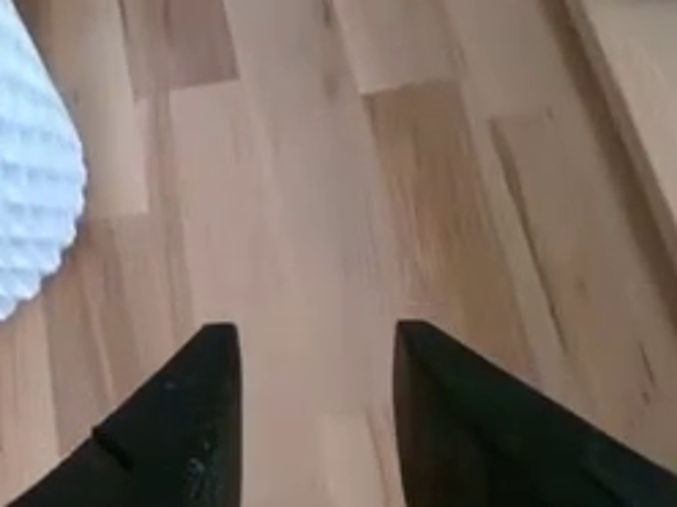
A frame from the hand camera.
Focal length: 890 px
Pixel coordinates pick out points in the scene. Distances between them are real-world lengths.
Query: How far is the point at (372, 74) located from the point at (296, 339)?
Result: 11 cm
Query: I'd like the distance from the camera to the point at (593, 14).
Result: 31 cm
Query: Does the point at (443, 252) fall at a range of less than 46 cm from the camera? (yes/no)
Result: yes
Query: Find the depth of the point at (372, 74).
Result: 35 cm
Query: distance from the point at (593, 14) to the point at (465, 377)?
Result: 25 cm
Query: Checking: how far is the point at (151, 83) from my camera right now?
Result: 35 cm
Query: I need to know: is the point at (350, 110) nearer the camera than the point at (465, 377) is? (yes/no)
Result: no
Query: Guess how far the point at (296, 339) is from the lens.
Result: 31 cm
